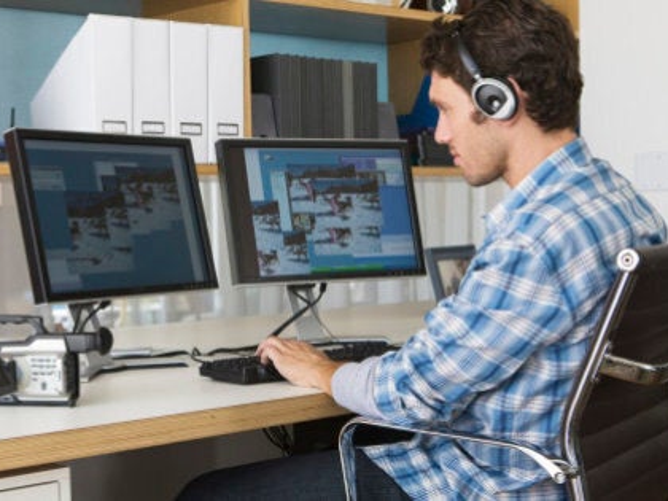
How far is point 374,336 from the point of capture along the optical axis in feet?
7.82

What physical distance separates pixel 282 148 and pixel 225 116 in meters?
0.59

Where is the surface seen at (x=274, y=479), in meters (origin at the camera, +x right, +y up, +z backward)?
(-0.09, -0.35, -1.77)

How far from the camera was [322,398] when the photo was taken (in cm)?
176

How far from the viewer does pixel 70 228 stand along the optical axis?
74.9 inches

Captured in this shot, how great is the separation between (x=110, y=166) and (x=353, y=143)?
570 millimetres

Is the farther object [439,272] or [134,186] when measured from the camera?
[439,272]

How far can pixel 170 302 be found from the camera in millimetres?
3285

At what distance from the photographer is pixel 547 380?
1.49 metres

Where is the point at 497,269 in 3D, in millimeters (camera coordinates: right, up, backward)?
(201, -24, -1449)

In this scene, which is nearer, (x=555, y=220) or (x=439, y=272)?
(x=555, y=220)

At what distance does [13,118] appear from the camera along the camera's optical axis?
285 cm

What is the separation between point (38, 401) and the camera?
1605mm

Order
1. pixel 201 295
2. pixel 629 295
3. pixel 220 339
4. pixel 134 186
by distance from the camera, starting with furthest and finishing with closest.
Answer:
pixel 201 295, pixel 220 339, pixel 134 186, pixel 629 295

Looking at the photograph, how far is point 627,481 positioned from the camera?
61.9 inches

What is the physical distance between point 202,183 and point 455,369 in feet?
6.32

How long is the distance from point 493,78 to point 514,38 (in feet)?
0.21

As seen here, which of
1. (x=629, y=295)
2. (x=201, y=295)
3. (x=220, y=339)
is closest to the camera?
(x=629, y=295)

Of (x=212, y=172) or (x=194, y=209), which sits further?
(x=212, y=172)

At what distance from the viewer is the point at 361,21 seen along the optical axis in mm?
3353

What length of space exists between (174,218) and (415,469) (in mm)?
701

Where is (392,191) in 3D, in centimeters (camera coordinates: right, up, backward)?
(12, 12, -240)

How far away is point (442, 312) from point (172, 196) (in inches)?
30.1
